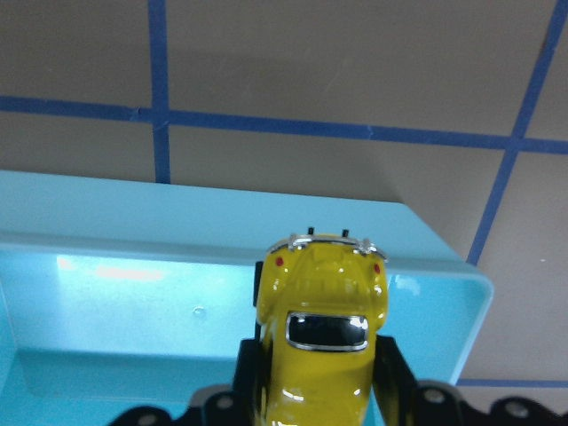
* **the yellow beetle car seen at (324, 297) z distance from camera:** 136 millimeters
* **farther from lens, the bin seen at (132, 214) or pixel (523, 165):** Pixel (523, 165)
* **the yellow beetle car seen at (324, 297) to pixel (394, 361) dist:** 31 millimeters
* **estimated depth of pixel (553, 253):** 329 millimeters
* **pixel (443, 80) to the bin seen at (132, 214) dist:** 209 millimeters
